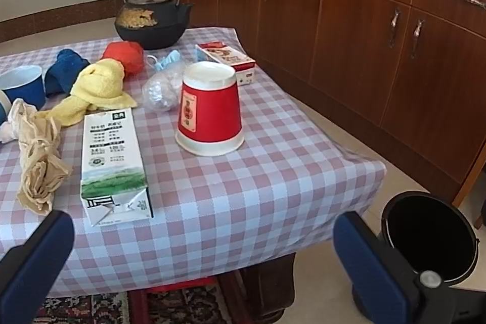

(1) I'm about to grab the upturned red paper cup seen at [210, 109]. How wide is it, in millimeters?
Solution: 63 millimetres.
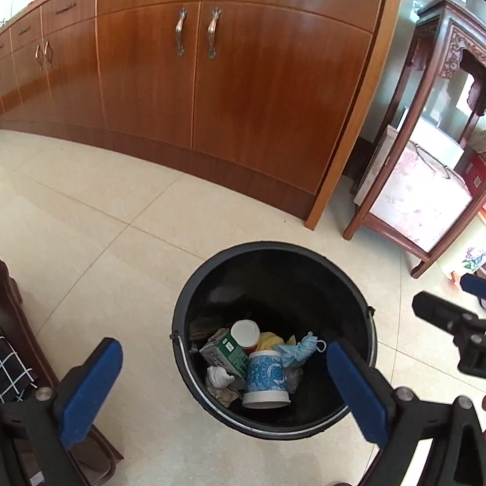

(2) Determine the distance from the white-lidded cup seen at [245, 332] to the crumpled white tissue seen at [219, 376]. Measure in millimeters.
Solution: 88 millimetres.
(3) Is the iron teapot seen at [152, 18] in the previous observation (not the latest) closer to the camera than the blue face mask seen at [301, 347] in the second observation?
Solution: No.
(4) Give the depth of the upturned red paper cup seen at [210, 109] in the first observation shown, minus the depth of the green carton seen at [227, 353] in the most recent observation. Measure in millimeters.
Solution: -87 millimetres.
